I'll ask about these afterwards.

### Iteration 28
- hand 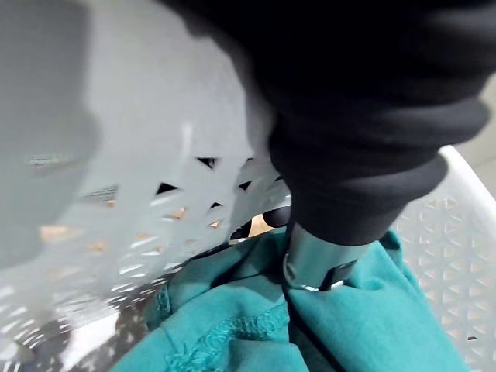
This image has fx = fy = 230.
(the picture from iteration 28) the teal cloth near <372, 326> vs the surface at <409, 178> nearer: the surface at <409, 178>

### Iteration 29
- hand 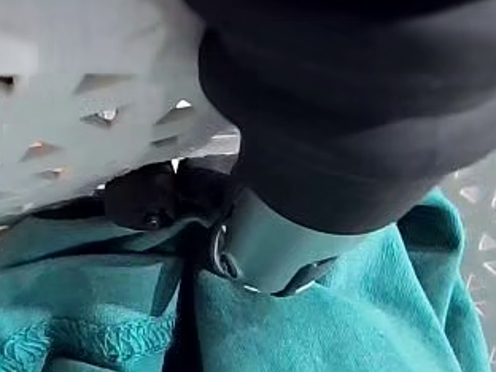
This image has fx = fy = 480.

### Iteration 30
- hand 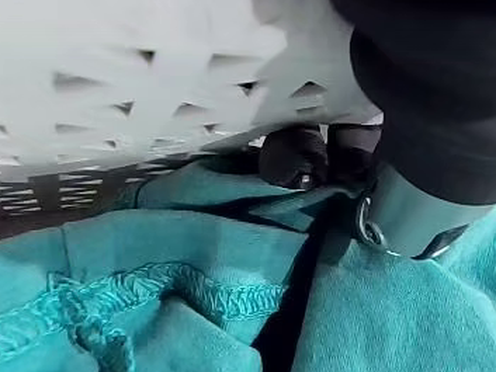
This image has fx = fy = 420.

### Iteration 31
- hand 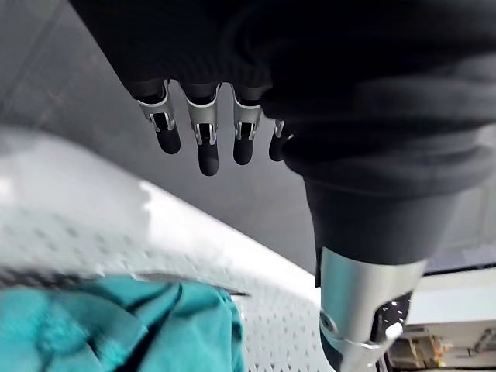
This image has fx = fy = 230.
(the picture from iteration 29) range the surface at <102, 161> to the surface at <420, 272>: 9.7 cm
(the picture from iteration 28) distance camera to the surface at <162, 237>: 7.7 cm
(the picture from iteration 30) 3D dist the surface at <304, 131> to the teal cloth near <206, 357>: 5.2 cm
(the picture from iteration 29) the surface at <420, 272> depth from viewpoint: 14.4 cm
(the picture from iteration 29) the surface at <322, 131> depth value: 6.7 cm
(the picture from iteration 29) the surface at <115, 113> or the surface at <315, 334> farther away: the surface at <315, 334>
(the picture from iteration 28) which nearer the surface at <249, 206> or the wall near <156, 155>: the wall near <156, 155>
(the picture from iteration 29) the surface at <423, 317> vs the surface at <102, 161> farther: the surface at <423, 317>
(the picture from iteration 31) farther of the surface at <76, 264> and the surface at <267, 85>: the surface at <76, 264>
